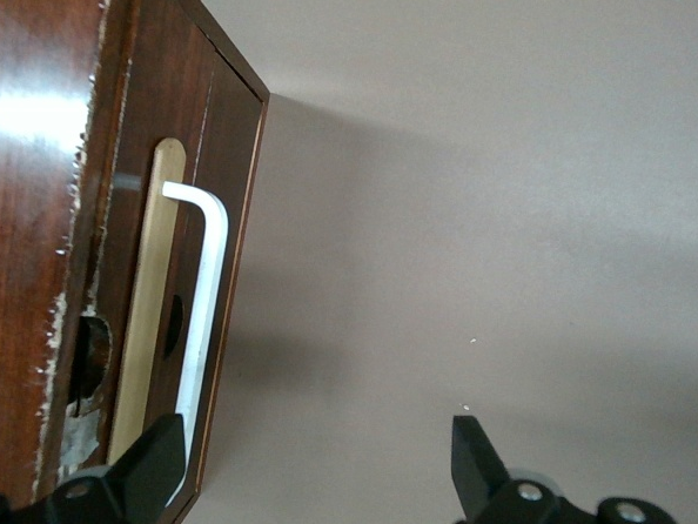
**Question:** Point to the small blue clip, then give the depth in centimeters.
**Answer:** Not in frame

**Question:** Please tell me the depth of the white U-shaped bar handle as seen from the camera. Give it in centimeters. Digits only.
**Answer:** 22.0

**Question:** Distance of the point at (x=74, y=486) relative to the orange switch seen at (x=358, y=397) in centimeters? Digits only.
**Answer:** Not in the image

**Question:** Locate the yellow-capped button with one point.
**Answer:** Yellow-capped button not visible

